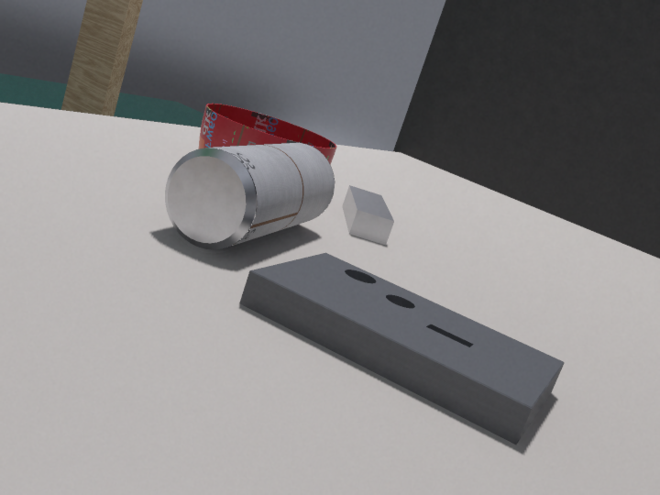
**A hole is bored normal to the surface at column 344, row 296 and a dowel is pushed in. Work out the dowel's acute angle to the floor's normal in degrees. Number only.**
0

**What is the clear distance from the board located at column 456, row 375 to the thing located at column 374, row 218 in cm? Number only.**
13

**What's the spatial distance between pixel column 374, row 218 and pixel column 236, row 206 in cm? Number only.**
17

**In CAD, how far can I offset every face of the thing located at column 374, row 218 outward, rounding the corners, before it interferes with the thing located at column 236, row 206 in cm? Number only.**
3

